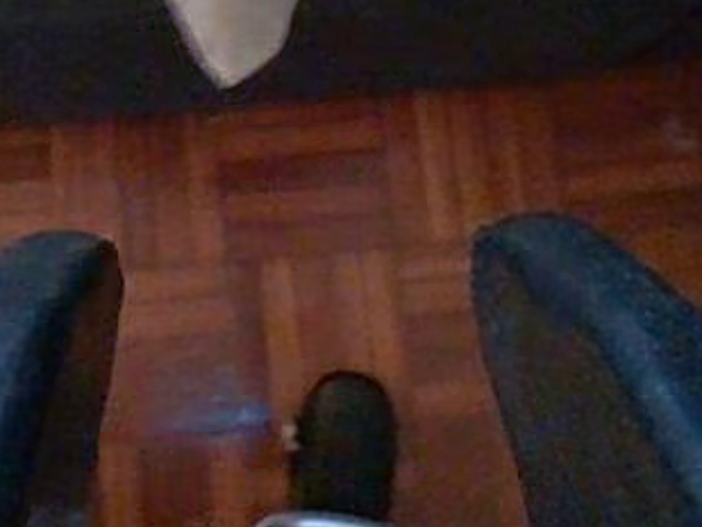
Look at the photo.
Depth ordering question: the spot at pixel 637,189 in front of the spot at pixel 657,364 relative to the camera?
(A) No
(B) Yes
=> A
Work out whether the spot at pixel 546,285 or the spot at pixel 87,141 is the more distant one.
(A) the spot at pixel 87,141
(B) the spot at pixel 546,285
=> A
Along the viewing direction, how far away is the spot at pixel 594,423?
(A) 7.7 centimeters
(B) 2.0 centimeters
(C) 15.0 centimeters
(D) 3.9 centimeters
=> A
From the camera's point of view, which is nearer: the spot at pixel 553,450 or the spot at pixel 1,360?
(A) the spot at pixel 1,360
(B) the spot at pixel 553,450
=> A
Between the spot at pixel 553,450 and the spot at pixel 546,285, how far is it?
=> 1.6 centimeters
